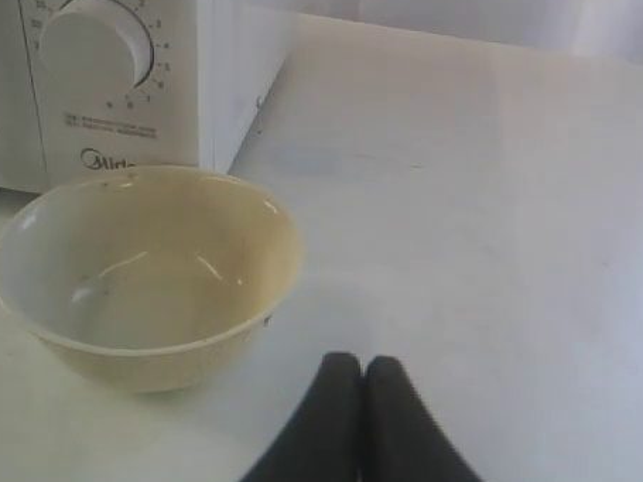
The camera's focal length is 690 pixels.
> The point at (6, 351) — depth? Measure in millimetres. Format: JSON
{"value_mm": 327}
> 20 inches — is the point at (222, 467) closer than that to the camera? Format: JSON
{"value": true}
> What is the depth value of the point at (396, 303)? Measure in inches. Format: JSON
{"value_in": 14.4}
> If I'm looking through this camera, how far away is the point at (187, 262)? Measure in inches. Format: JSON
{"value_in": 14.5}
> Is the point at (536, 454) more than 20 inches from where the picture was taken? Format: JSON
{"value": false}
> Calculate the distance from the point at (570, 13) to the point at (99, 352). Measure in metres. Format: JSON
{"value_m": 0.621}
